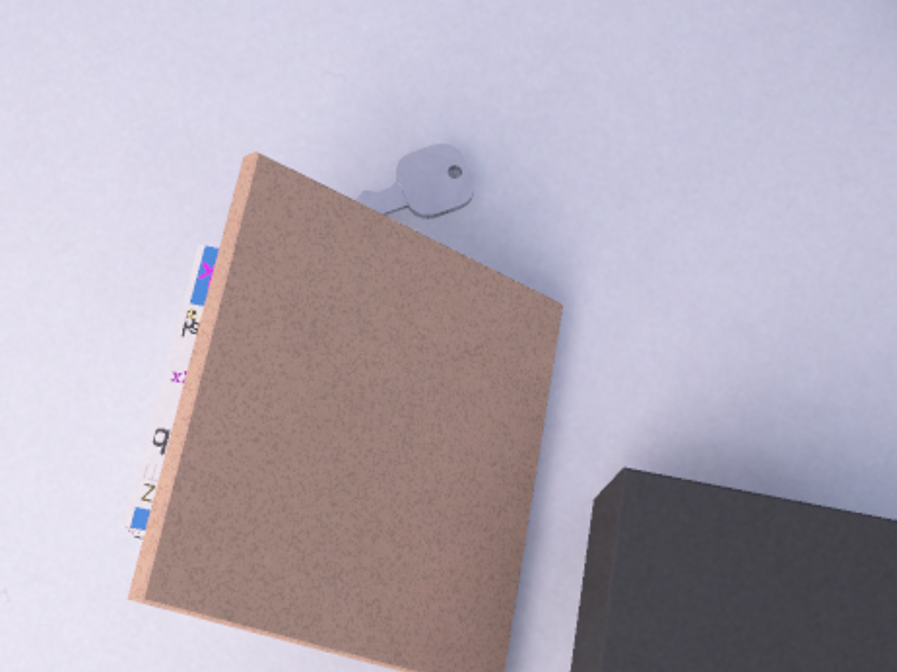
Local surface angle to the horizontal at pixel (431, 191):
0 deg
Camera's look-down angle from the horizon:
73 deg
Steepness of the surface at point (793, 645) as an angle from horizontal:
0 deg
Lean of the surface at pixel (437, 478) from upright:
52 deg
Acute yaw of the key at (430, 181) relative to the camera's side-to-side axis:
22 deg
